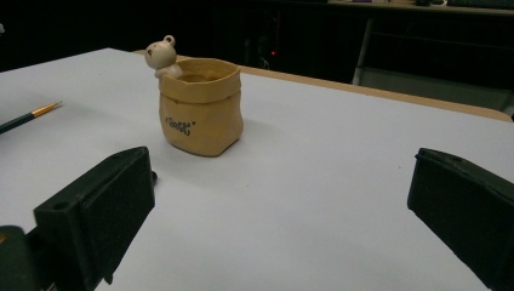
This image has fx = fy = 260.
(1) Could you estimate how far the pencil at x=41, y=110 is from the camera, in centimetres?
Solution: 33.5 cm
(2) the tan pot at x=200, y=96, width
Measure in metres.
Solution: 0.075 m
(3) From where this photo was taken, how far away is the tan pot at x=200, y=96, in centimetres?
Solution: 22.2 cm
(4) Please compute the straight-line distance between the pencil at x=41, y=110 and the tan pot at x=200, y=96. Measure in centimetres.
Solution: 25.5 cm
